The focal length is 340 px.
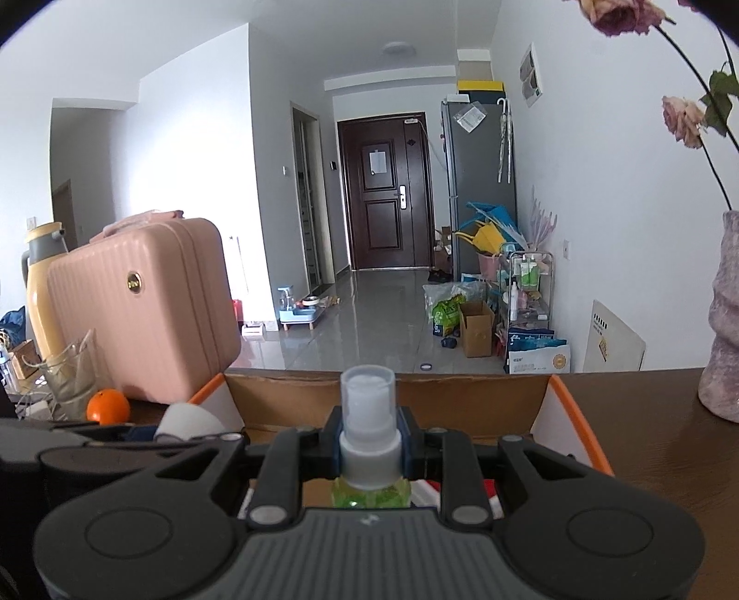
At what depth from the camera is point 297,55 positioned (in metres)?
2.720

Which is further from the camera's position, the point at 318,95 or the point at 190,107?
the point at 318,95

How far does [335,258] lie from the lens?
4179 mm

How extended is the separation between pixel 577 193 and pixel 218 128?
263.5 cm

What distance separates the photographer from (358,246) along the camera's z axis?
15.554 feet

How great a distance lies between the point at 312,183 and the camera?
3.715 meters

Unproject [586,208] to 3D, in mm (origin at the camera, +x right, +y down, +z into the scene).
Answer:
(914, -531, 1181)

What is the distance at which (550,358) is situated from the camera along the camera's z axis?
56.74 inches

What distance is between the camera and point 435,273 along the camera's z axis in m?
4.099

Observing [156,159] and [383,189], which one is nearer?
[156,159]

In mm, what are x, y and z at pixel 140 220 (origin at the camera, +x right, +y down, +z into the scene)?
(-328, -161, 389)

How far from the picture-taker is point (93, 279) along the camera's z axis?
0.334 metres

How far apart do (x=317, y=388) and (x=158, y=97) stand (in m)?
3.564

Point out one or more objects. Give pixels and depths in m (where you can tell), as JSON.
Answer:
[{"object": "purple vase", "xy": [723, 333]}, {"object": "green spray bottle", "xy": [369, 429], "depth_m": 0.100}, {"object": "tape roll", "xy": [187, 422], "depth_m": 0.170}, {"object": "yellow thermos", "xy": [39, 286]}]

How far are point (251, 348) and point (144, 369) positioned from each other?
2.350m

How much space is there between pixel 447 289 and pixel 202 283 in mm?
2403

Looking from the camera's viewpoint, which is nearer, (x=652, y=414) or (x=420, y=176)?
(x=652, y=414)

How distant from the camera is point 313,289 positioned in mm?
3783
